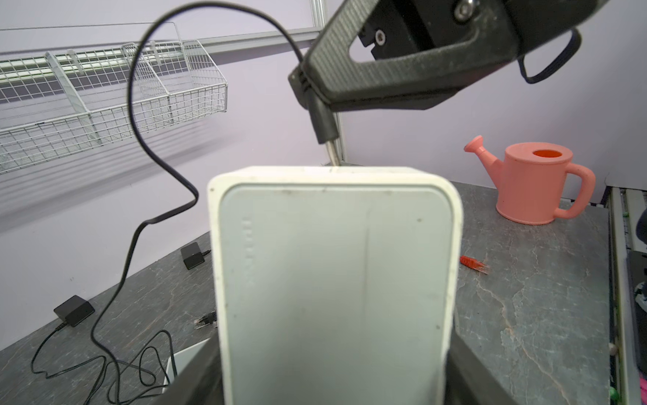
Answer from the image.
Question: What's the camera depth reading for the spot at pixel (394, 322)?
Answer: 7.1 cm.

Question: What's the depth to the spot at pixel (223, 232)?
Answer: I'd estimate 6.8 cm.

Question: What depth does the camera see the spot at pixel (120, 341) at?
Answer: It's 40.8 cm away.

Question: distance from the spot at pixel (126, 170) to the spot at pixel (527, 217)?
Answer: It's about 80.5 cm.

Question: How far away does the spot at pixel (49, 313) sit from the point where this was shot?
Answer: 49.0 cm, roughly.

